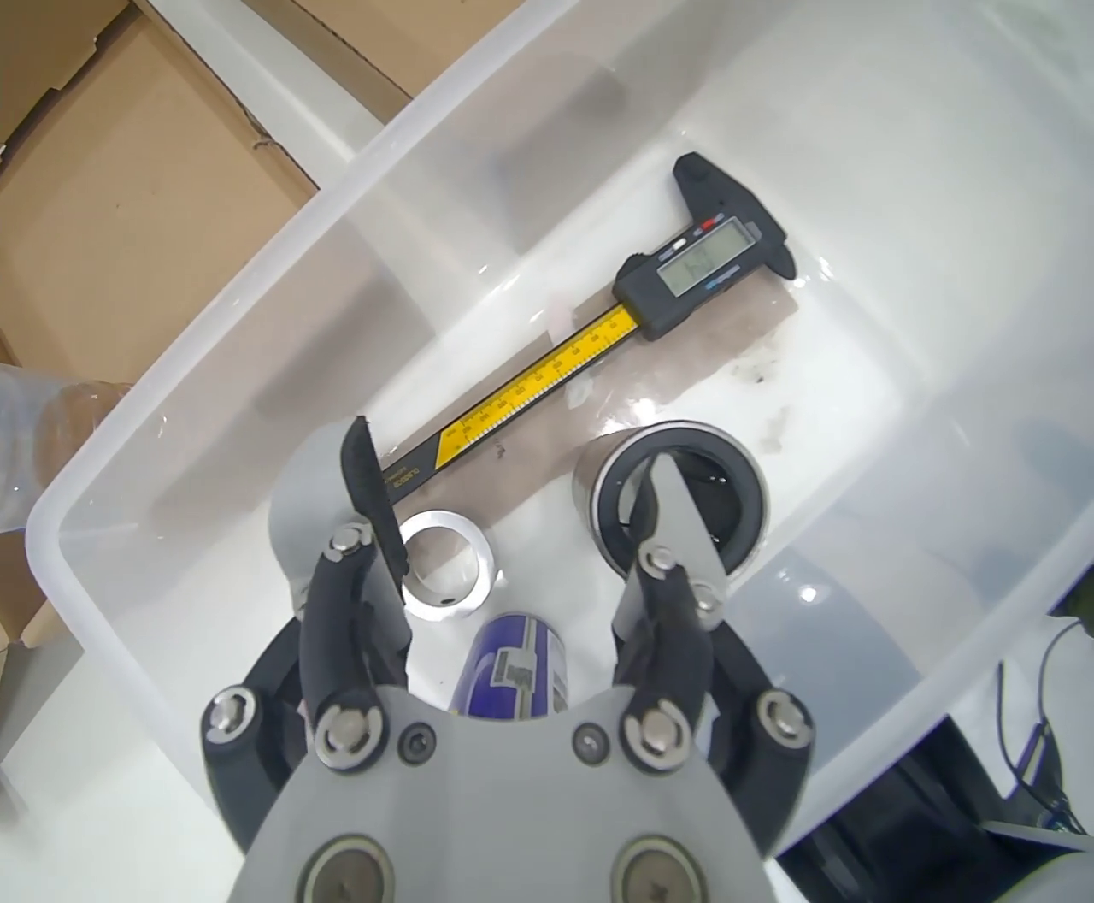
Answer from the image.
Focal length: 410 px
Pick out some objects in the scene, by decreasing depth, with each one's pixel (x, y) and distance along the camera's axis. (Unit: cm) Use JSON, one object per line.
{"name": "brown cardboard box", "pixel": [383, 53], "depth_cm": 20.2}
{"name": "white ring", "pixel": [418, 523], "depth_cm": 17.8}
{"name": "clear plastic bin", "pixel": [919, 427], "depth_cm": 17.2}
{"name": "black digital caliper", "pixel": [731, 235], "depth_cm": 16.7}
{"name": "purple can", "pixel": [514, 668], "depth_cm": 14.4}

